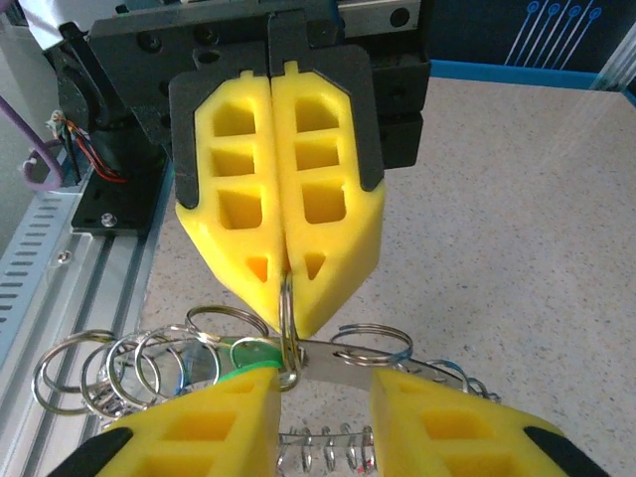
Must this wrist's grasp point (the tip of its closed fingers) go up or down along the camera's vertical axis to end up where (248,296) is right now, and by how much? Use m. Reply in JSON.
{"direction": "up", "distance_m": 0.022}

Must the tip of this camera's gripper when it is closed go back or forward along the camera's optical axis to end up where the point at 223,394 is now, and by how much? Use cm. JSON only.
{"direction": "back", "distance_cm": 1.7}

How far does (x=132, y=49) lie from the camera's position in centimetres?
10.9

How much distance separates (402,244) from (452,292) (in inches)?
2.69

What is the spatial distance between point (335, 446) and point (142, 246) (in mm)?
245

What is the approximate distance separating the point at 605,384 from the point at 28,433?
45.2 cm

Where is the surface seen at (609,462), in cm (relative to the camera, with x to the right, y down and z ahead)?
(22.1, 16.8, 29.4)

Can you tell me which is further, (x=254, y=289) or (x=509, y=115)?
(x=509, y=115)

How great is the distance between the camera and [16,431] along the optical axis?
26.3 centimetres

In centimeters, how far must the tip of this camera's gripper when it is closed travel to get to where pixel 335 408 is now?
22.4

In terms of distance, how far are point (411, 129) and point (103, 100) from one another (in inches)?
10.96

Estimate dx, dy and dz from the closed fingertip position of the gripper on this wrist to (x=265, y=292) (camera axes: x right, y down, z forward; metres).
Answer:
(-0.014, -0.023, -0.005)

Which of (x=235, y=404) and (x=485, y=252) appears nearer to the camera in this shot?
(x=235, y=404)

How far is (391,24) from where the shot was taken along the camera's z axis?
12.1cm

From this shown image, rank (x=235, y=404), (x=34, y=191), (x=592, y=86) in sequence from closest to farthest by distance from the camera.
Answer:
(x=235, y=404), (x=34, y=191), (x=592, y=86)

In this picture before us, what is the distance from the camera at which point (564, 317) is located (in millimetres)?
370

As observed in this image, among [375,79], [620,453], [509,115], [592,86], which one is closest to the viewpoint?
[375,79]

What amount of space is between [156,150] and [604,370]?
0.468 meters

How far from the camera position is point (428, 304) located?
1.190 feet

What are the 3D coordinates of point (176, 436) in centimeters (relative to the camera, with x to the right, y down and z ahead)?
(-2.5, 3.4, 6.8)

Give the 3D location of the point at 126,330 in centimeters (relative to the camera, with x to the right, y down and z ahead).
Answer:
(-15.7, 7.2, 31.5)

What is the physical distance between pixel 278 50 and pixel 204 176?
0.039 meters

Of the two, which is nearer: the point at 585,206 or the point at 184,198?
the point at 184,198

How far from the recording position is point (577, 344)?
35.3 centimetres

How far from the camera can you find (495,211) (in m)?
0.449

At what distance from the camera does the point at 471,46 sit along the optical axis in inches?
26.41

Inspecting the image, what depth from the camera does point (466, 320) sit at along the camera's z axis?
0.357 meters
